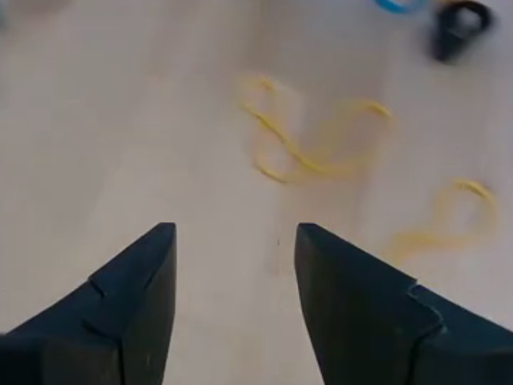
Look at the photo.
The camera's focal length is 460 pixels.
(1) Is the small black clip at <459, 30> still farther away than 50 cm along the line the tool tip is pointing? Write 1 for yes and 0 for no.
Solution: 0
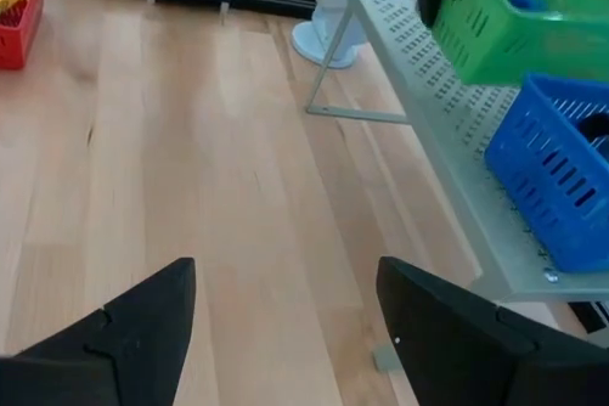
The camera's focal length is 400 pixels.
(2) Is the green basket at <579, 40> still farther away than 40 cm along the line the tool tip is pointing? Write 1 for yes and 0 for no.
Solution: 0
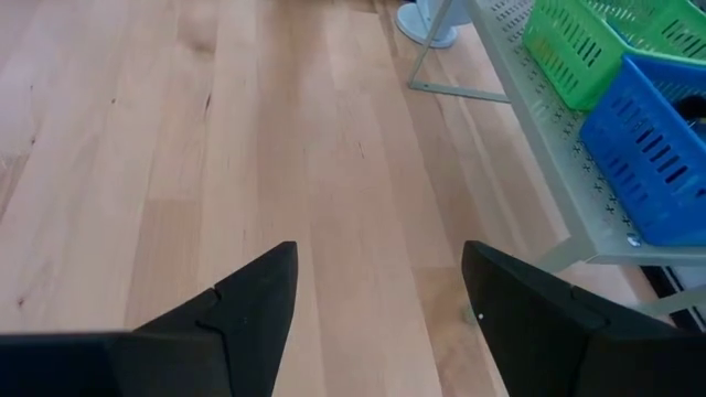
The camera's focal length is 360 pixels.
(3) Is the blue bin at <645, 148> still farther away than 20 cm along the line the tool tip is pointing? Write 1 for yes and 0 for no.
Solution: 0
